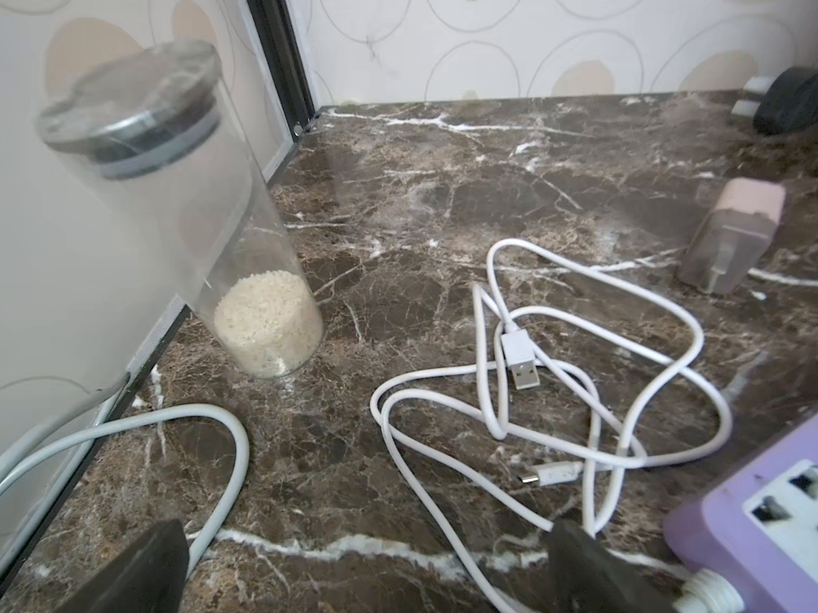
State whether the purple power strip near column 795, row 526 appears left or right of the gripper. Right, no doubt.
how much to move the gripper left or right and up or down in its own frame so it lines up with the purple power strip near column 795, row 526 It's 5.8in to the right and 1.0in down in the gripper's frame.
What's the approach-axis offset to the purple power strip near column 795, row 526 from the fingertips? It's 0.9in.
